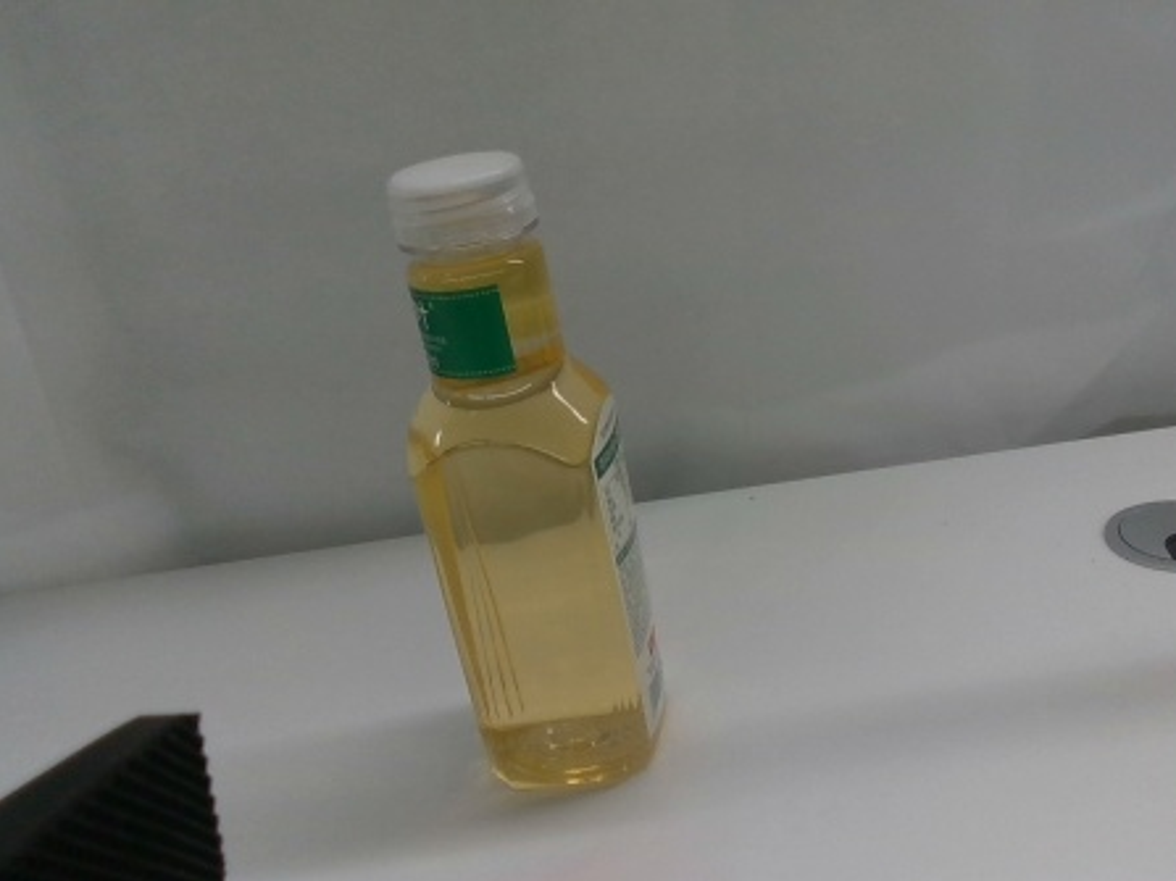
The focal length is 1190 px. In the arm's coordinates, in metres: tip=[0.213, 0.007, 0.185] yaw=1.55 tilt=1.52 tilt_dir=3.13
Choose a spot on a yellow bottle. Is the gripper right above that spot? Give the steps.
Yellow bottle: at (527, 487)
Where the gripper would land: below the image
Gap right in the image ≈ -0.053 m
Gap up in the image ≈ 0.211 m
Image right, in the arm's axes = (cos(yaw), sin(yaw)) = (cos(1.55), sin(1.55)) = (0.021, 1.000)
Image up, in the arm's axes = (-sin(yaw), cos(yaw)) = (-1.000, 0.021)
Move = gap right * image right + gap up * image up = -0.053 * (0.021, 1.000) + 0.211 * (-1.000, 0.021) = (-0.212, -0.049) m
Goal = tip + move = (0.213, 0.007) + (-0.212, -0.049) = (0.001, -0.042) m
Length of the move = sqrt((-0.212)^2 + (-0.049)^2) = 0.218 m
Lined up (within 0.02 m)? 0.218 >= 0.02, so no
